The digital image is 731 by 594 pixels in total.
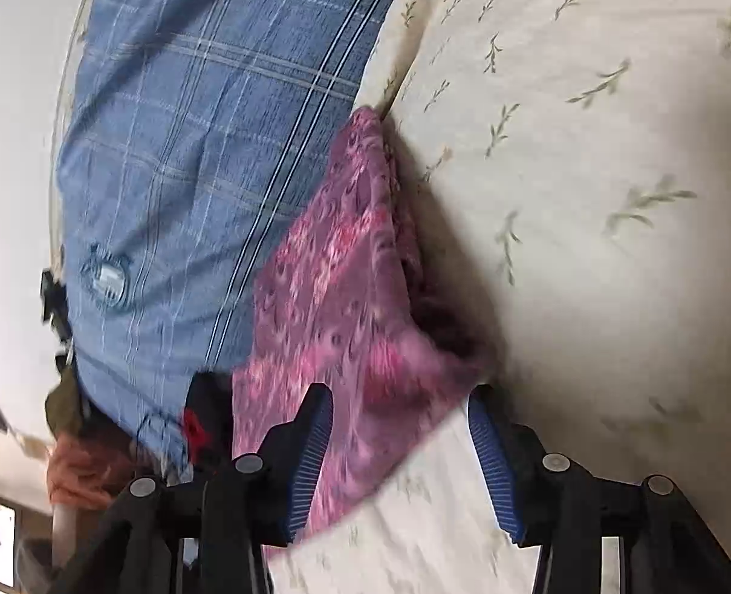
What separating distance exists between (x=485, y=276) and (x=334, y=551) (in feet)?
0.711

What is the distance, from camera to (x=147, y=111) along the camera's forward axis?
1.152 ft

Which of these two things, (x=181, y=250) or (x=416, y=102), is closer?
(x=416, y=102)

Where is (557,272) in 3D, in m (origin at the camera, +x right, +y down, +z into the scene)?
(0.064, -0.008, 0.111)

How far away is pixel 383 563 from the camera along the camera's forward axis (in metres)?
0.166

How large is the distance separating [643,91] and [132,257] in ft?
1.915

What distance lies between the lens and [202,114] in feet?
1.141

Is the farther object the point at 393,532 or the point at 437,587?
the point at 393,532

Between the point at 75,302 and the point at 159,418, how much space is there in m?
0.295

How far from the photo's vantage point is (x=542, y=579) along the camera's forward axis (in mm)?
44

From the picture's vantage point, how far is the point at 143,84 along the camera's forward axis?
1.092ft

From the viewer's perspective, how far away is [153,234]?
0.443 m

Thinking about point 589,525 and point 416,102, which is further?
point 416,102

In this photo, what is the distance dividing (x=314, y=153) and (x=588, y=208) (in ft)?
1.062

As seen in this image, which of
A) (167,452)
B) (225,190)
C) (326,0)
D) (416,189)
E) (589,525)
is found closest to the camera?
(589,525)

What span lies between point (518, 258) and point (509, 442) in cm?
7.1

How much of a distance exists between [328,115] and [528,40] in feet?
0.839

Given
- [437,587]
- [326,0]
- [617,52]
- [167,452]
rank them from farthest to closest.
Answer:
[167,452], [326,0], [437,587], [617,52]

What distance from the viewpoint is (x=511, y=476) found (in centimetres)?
7.2

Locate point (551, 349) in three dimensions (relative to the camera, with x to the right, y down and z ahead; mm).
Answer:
(60, 17, 109)

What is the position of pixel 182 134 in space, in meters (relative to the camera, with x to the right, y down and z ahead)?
(-0.215, -0.185, 0.363)

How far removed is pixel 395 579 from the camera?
0.154m

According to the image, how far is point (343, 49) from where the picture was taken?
303 millimetres
